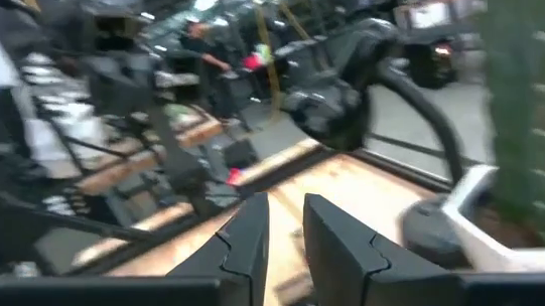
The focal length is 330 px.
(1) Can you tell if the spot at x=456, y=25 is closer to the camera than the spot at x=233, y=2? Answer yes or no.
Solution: Yes.
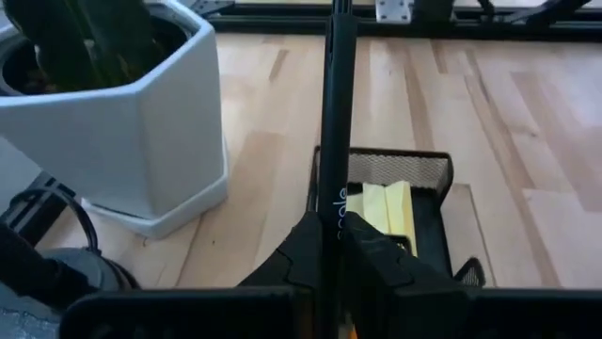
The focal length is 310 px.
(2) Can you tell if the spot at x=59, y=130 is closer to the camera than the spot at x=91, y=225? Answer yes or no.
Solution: Yes.
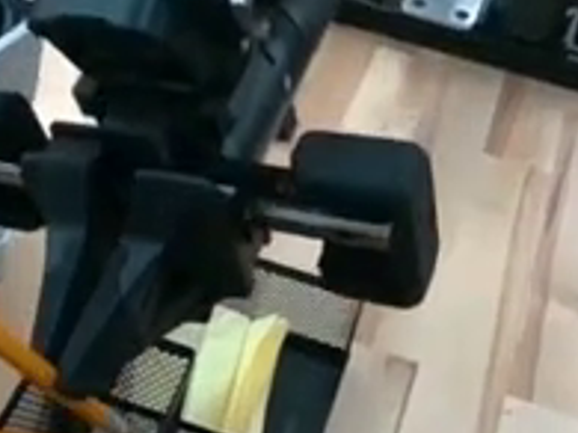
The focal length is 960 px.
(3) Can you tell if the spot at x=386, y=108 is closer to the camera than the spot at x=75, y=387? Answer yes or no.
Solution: No.
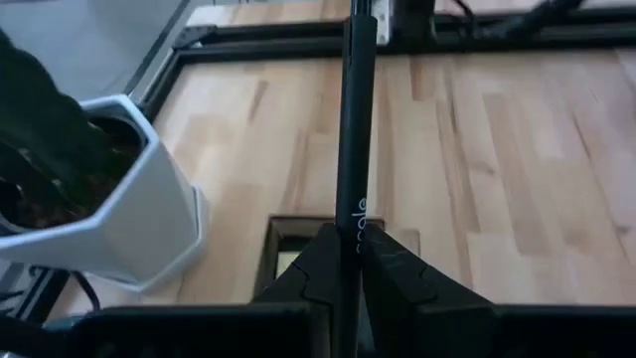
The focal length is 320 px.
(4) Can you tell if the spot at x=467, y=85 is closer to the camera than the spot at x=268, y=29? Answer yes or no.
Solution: Yes.
